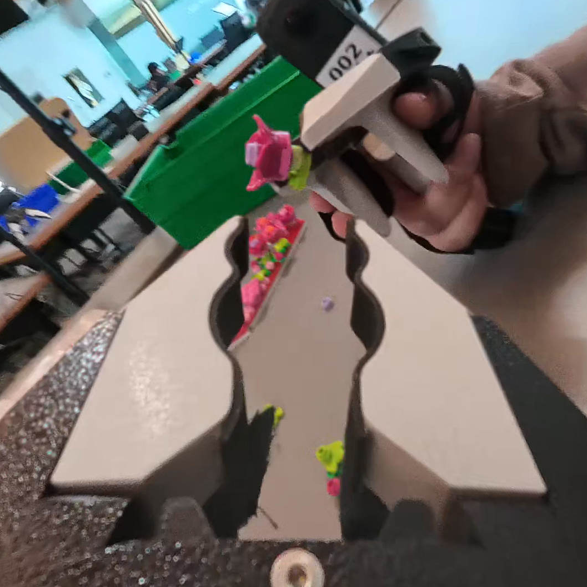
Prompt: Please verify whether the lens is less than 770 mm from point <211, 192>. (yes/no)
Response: Yes

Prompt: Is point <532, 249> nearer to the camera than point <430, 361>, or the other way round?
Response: Point <430, 361>

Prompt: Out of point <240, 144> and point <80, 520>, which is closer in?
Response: Point <80, 520>

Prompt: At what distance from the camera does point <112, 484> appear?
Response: 64 mm

